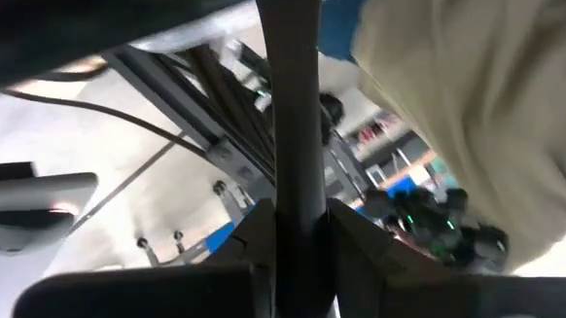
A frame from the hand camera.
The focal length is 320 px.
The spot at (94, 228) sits 107.1 inches from the camera.
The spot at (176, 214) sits 138.8 inches from the camera.
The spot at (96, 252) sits 125.7 inches from the camera.
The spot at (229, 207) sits 140.6 inches from the camera.
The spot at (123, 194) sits 98.8 inches from the camera.
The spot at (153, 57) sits 7.0 inches from the camera.
